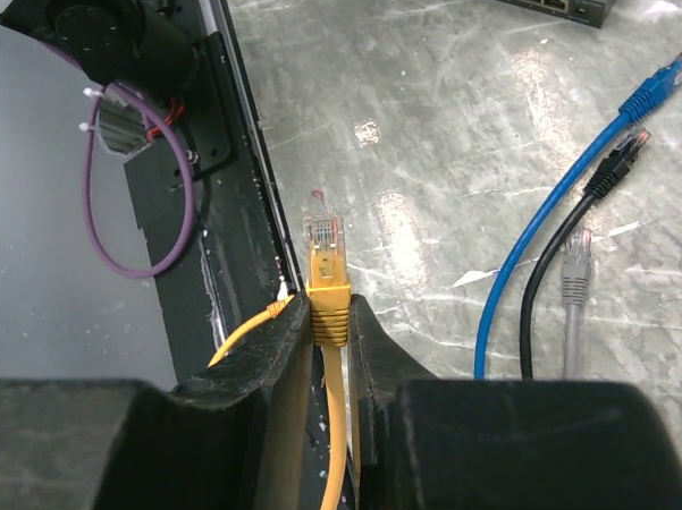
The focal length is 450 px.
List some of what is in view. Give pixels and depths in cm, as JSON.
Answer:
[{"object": "yellow plug", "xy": [323, 253], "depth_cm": 13.0}]

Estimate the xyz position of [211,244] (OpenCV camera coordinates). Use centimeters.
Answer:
(-10.3, -0.9, 35.7)

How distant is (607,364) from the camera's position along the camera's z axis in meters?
0.244

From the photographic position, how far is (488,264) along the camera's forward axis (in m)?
0.274

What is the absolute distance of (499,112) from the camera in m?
0.278

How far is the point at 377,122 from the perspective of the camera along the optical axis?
12.26 inches

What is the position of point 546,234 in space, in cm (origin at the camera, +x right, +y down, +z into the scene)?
(12.2, -1.2, 26.2)

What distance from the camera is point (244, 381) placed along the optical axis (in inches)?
3.07

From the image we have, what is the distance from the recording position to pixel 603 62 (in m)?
0.256

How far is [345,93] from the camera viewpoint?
323 mm

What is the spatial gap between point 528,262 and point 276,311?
0.571ft

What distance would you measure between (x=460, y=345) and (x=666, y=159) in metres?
0.155

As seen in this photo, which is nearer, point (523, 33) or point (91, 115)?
point (523, 33)

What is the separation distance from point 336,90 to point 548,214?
17.2 centimetres

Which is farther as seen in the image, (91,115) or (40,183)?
(40,183)

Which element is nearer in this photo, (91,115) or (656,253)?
(656,253)

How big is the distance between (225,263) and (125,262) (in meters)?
0.109

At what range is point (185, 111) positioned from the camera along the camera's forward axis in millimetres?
370
